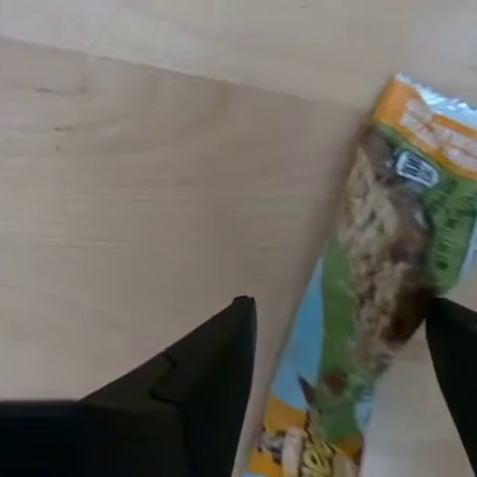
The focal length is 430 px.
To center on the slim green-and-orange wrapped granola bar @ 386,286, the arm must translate right.
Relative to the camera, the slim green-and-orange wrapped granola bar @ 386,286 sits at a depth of 11 centimeters.
